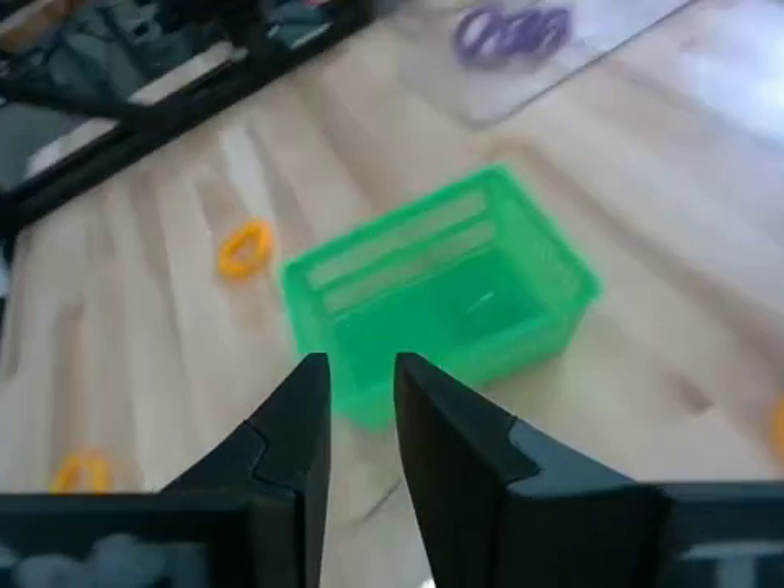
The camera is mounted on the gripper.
1. If someone slid the orange keychain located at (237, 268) farther out on the gripper's same side, would it move right or left as seen by the camera? Answer in JSON.
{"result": "left"}
2. If the camera image were mistakenly flipped horizontally, would the orange keychain appear to the right or left of the gripper? Answer in JSON.
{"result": "right"}
